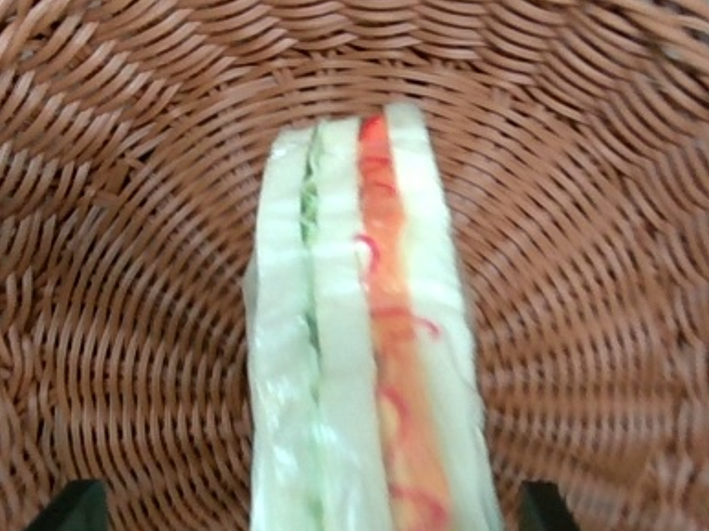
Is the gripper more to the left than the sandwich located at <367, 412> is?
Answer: yep
